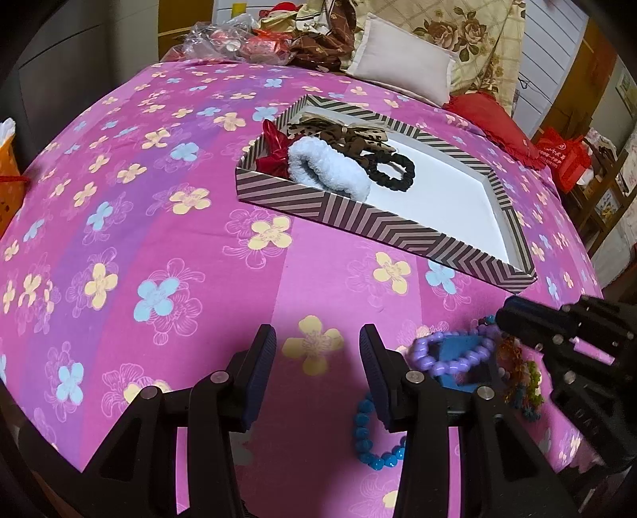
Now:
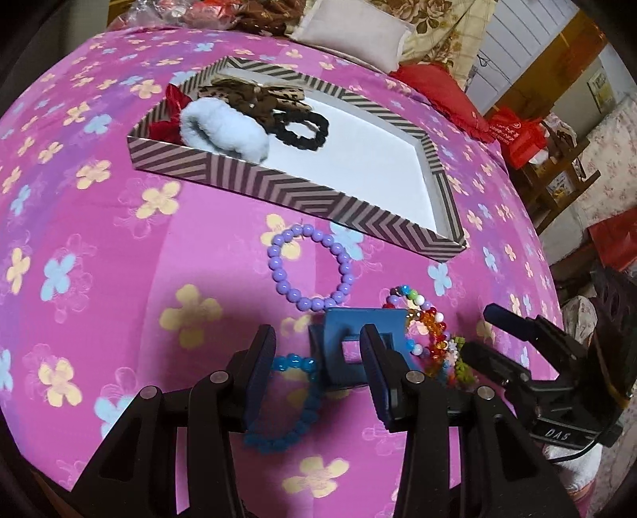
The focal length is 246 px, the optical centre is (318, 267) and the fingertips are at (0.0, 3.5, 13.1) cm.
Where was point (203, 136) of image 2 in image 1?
[312, 174]
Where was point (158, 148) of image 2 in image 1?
[271, 183]
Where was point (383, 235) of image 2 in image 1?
[471, 270]
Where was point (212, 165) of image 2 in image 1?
[328, 204]
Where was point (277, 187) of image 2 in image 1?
[387, 228]
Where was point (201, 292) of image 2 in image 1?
[323, 323]
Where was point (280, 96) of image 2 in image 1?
[365, 137]
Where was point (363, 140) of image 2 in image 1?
[441, 180]
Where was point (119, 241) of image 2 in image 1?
[231, 270]
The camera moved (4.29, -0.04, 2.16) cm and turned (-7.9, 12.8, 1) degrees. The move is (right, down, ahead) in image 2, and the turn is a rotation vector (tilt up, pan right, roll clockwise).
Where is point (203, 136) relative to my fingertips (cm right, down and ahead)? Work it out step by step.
In image 1: (312, 174)
Lens distortion: too large to triangulate
Estimated depth ≈ 16.5 cm
Right of the camera ≈ -9.5 cm
Down from the camera ≈ -10.9 cm
Offset = (right, down, depth) - fingertips = (-9.5, -10.9, 16.5) - (0.0, 3.5, 13.1) = (-9.5, -14.4, 3.4) cm
Would closing now pinch that exact spot? no
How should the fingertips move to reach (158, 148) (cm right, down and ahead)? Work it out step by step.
In image 1: (271, 183)
Lens distortion: too large to triangulate
Estimated depth ≈ 14.0 cm
Right of the camera ≈ -12.2 cm
Down from the camera ≈ -9.0 cm
Offset = (right, down, depth) - fingertips = (-12.2, -9.0, 14.0) - (0.0, 3.5, 13.1) = (-12.2, -12.5, 0.9) cm
Would closing now pinch that exact spot? no
